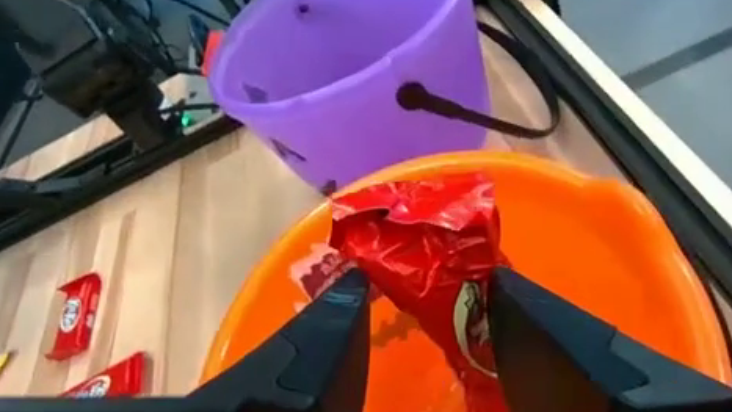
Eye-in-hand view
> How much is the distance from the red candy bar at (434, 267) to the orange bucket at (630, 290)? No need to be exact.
9 centimeters
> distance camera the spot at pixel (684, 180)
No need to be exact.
28 centimeters
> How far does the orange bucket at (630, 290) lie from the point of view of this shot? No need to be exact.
16 centimeters
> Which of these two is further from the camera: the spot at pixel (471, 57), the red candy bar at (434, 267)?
The spot at pixel (471, 57)
